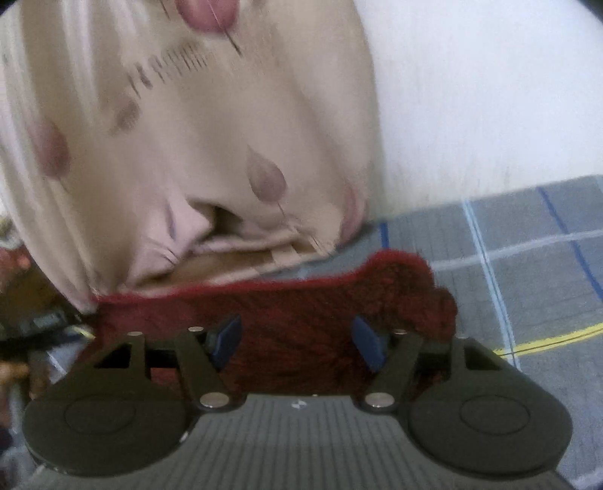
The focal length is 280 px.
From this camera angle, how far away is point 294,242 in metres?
0.389

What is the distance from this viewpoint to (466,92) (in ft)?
0.763

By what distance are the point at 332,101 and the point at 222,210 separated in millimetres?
239

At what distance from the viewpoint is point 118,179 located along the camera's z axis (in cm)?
47.6

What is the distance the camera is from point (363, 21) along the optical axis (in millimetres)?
223

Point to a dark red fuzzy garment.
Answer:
[301, 316]

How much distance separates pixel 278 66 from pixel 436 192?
24.6 centimetres

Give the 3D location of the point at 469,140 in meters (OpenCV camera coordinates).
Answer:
(0.199, -0.127, 0.264)

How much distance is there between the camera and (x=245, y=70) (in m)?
0.301

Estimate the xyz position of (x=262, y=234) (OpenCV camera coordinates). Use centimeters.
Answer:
(-5.4, -2.3, 42.4)

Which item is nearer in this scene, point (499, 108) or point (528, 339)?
point (528, 339)

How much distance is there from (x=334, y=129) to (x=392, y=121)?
2.79 inches

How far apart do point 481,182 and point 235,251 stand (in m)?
0.372

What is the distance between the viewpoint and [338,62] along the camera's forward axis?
0.242m

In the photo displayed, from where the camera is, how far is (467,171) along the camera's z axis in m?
0.287

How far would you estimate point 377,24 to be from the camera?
22.2 centimetres

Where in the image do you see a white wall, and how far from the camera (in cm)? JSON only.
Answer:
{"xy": [490, 94], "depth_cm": 21.9}

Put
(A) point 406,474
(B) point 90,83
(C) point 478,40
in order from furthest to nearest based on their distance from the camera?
(B) point 90,83, (C) point 478,40, (A) point 406,474
